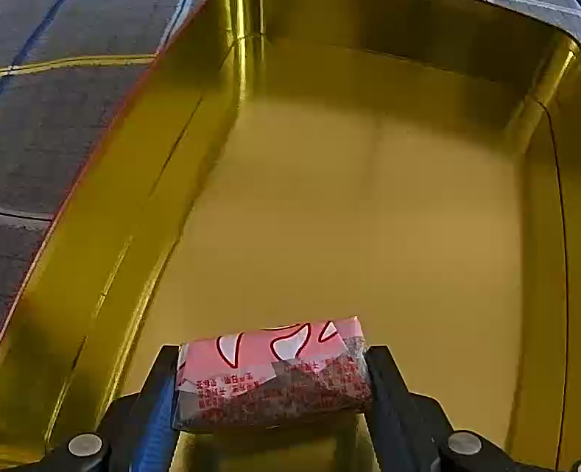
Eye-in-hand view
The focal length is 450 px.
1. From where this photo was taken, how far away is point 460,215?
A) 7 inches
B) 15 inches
A
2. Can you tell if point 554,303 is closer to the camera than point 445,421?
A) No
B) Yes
A
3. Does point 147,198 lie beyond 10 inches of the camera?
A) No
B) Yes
A
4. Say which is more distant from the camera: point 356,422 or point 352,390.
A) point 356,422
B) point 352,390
A
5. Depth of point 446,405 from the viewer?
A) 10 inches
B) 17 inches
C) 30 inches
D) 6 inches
D
